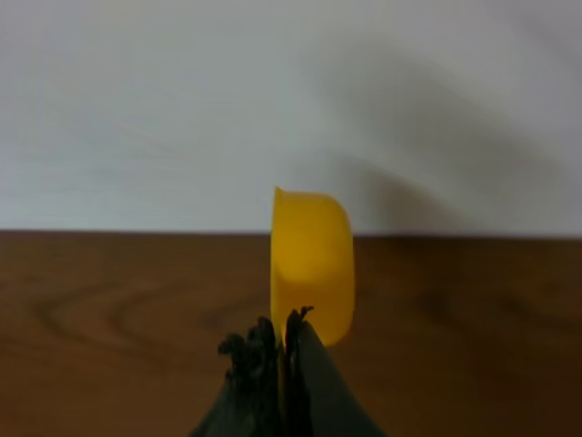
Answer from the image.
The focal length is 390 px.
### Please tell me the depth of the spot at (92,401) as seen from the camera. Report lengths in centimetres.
38.3

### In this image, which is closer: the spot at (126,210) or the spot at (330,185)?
spot at (330,185)

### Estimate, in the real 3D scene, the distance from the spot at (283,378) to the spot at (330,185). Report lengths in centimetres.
29.6

